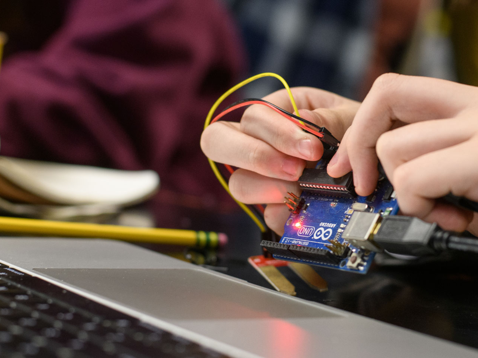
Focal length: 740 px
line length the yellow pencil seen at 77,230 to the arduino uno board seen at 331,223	0.145 meters
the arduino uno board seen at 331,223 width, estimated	0.049 meters
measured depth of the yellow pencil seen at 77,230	0.349 meters
